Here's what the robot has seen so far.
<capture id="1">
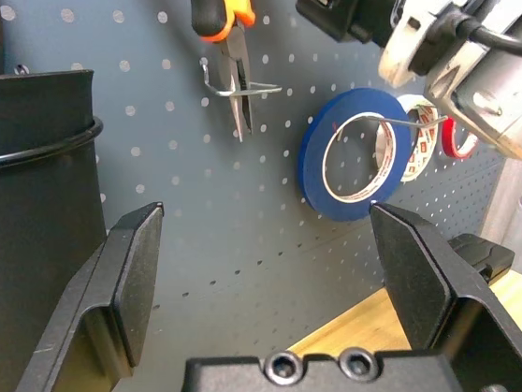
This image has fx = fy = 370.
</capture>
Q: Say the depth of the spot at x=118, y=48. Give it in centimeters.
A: 18.7
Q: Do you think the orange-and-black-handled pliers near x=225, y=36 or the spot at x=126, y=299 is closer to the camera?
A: spot at x=126, y=299
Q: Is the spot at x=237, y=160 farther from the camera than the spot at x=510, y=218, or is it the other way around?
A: spot at x=510, y=218
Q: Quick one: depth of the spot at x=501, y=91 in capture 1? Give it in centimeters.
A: 14.1
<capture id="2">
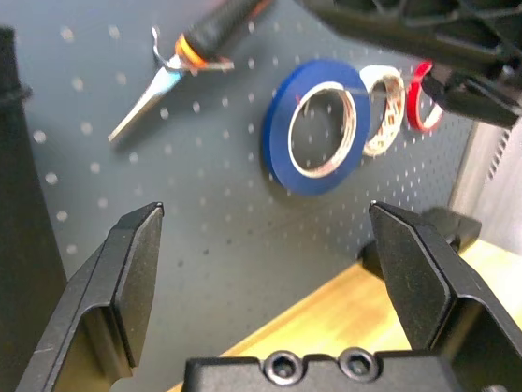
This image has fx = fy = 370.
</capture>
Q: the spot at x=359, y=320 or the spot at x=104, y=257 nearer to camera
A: spot at x=104, y=257
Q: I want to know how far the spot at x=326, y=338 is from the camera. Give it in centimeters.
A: 41.0
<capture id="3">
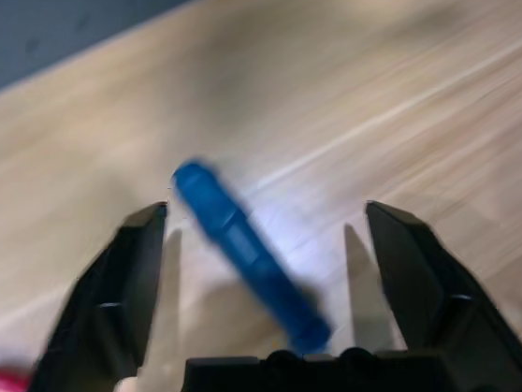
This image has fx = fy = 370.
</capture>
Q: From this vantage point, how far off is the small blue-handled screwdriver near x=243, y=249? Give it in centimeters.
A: 14.4
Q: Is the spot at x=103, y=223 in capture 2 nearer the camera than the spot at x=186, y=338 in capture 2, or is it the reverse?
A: spot at x=103, y=223 in capture 2
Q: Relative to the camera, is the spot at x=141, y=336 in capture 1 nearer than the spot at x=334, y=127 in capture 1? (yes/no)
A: Yes.
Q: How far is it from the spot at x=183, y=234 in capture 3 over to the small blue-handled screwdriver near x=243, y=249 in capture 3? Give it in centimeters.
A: 2.9
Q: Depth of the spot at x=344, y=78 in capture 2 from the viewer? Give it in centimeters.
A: 32.4
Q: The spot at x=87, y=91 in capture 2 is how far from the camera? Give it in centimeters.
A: 19.3
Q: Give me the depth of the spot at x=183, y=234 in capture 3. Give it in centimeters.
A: 15.7
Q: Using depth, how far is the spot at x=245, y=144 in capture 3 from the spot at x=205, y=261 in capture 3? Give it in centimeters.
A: 5.6
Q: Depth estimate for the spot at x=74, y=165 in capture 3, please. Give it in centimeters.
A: 16.4
